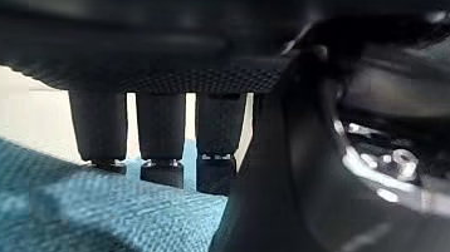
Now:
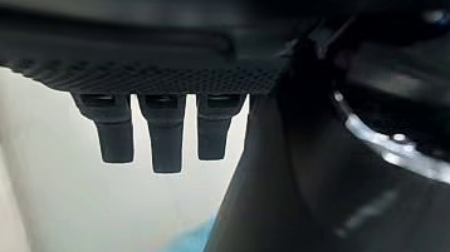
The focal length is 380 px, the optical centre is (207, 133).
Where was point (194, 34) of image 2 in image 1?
on the gripper
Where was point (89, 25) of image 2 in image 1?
on the gripper
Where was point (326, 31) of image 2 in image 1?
on the gripper
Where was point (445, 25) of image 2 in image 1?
on the gripper
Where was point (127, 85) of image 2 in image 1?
on the gripper
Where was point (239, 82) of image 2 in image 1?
on the gripper
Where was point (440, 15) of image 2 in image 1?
on the gripper
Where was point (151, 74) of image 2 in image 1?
on the gripper
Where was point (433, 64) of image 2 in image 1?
on the gripper
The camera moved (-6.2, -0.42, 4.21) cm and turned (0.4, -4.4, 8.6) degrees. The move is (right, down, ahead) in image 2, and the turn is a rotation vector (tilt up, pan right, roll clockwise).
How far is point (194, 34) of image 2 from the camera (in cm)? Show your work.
Match in image 1: it moves with the camera, so can't triangulate
Depth ≈ 6.3 cm
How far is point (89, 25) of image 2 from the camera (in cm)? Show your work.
Match in image 1: it moves with the camera, so can't triangulate
Depth ≈ 6.3 cm
